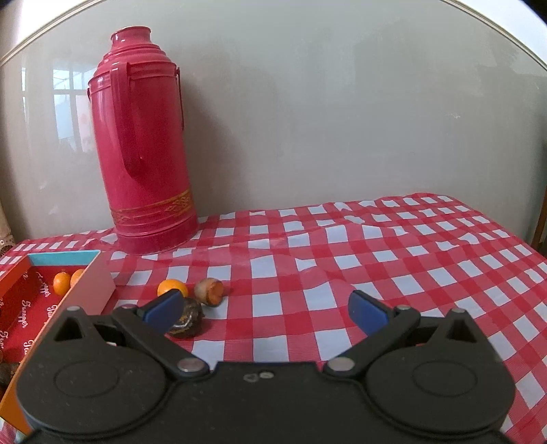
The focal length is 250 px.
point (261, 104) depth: 43.5cm
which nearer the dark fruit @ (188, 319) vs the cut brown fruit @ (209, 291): The dark fruit
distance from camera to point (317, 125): 45.7cm
